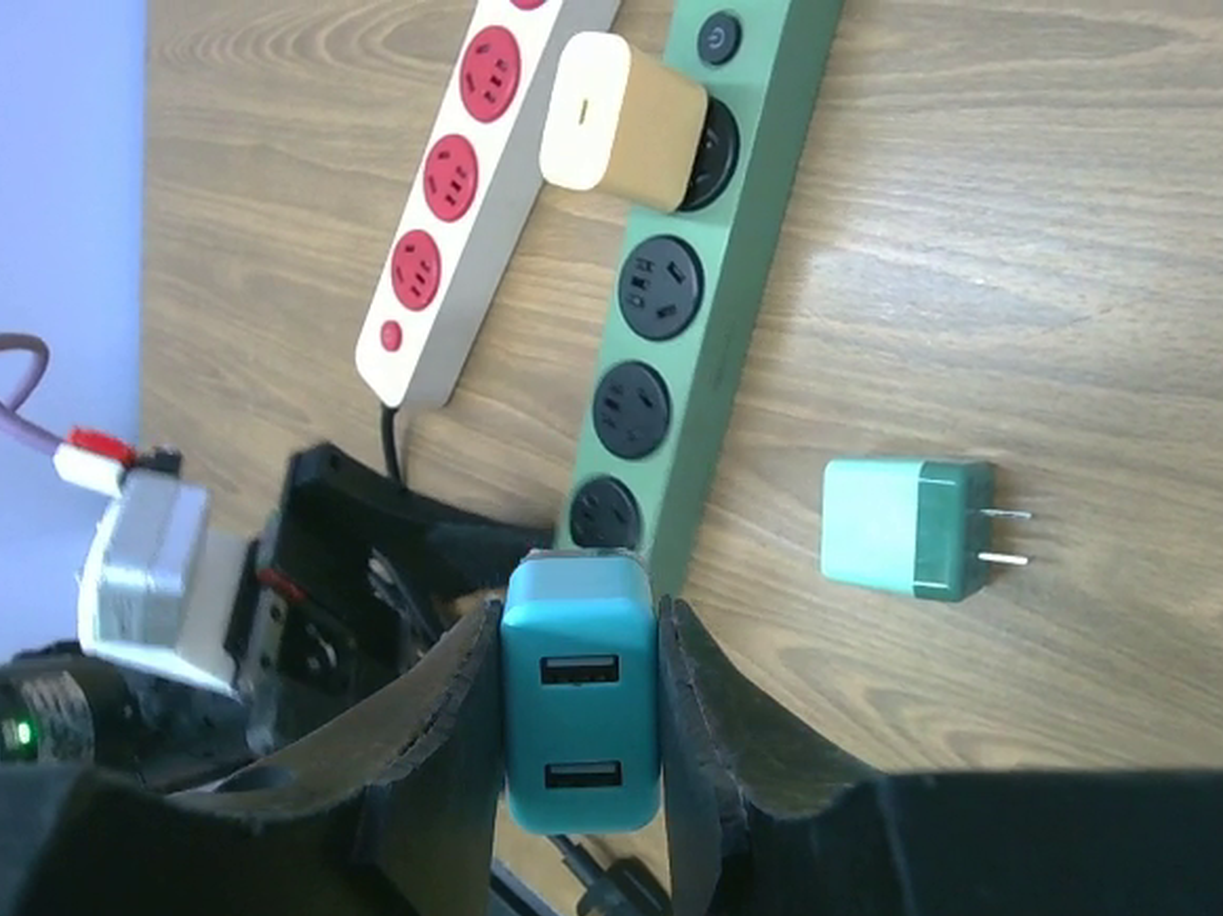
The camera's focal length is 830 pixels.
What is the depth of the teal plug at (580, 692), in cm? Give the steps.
Actual span: about 4.5 cm
Endpoints: (576, 552), (584, 832)
Span in the image = sqrt((584 - 576)^2 + (832 - 552)^2) = 280 px
Depth = focal length * actual span / span in the image = 830 * 4.5 / 280 = 13.3 cm
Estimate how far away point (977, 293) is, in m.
0.247
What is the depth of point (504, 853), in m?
0.430
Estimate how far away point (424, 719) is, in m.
0.093
